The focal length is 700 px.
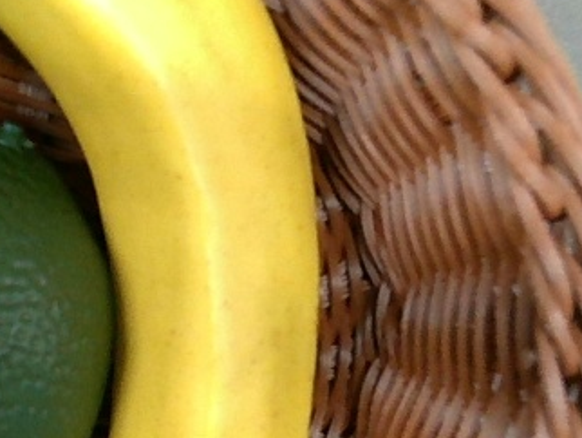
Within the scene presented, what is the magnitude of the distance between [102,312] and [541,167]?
81 mm

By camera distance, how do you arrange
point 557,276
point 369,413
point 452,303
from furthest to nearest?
point 369,413 > point 452,303 > point 557,276

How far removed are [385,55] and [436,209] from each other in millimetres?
30

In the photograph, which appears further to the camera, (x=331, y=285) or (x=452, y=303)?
(x=331, y=285)

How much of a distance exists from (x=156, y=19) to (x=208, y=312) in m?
0.05

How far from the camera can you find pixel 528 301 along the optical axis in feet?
0.39

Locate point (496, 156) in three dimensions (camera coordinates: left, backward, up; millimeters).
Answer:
(-33, -117, 10)

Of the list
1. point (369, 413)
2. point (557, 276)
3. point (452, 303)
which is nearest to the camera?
point (557, 276)

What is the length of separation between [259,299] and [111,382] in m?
0.04

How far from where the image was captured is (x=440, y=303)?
142mm

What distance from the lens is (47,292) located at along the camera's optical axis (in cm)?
12.2

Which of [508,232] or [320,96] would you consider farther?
[320,96]

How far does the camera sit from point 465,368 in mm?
135

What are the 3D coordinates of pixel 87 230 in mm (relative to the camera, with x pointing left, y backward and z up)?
(40, -134, -2)

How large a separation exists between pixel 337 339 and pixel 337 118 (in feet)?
0.17

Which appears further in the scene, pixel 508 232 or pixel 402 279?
pixel 402 279

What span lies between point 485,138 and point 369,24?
0.099 ft

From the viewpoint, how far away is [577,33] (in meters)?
0.18

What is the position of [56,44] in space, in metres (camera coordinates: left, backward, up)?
(0.038, -0.114, 0.028)

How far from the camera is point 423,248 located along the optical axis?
143 millimetres

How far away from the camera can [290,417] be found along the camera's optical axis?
5.24 inches

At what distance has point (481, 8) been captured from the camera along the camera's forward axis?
0.377 ft

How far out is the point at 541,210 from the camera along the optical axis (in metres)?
0.12
